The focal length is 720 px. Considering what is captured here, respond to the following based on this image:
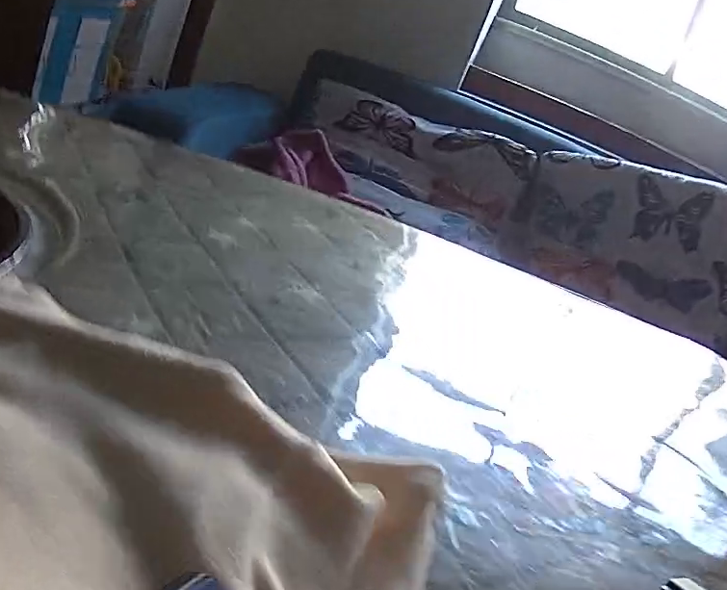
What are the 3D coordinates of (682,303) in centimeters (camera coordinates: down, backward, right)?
(0.4, -174.2, 82.5)

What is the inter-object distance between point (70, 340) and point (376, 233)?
1.148ft

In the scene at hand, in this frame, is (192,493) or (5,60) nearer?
(192,493)

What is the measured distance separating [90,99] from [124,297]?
3.63 meters

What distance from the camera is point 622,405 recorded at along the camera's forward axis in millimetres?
401

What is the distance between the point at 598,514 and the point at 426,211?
1464 millimetres

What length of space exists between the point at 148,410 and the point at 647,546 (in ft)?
0.67

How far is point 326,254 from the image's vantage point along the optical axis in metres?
0.48

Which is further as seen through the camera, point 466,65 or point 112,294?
point 466,65

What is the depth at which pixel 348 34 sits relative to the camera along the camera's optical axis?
78.62 inches

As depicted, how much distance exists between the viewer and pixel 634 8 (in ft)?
8.11

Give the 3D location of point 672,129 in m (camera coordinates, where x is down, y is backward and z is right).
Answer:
(-0.653, -2.457, 1.125)

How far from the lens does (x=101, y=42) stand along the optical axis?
3.33 meters

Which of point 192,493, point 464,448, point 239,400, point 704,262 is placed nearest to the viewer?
point 192,493

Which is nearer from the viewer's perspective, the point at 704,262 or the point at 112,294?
the point at 112,294

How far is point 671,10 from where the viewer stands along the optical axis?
8.013 feet

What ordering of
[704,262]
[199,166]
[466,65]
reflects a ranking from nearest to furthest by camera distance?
1. [199,166]
2. [704,262]
3. [466,65]

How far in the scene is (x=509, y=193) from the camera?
5.928 feet

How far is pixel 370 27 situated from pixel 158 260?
1774 mm

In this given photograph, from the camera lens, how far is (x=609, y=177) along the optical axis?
69.53 inches

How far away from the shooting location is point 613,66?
2.44 meters

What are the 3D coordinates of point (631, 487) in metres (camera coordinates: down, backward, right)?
(0.089, -0.312, 0.126)

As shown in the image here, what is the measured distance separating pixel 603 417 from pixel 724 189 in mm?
1625
